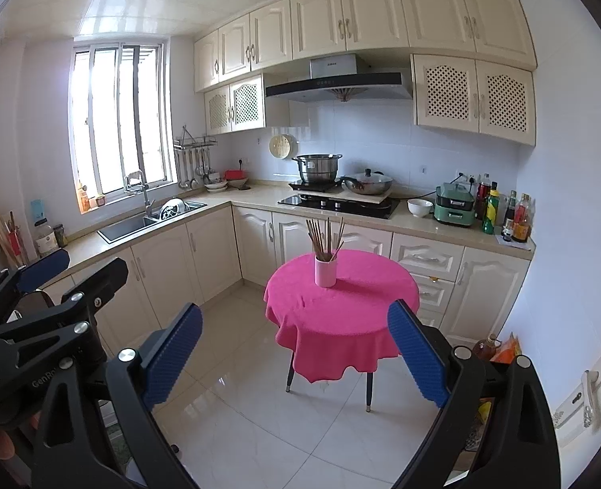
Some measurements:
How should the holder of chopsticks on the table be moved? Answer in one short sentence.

Grip the holder around its body and keep it upright so the sticks don't spill out.

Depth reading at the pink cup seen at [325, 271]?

Depth: 0.9 m.

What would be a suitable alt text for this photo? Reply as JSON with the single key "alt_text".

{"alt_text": "A kitchen with cream cabinets and a small round table under a bright pink cloth, seen between two black robotic gripper arms."}

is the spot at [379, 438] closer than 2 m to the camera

Yes

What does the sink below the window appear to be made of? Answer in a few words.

Stainless steel or similar metal

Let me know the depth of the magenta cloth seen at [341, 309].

Roughly 0.8 m from the viewpoint.

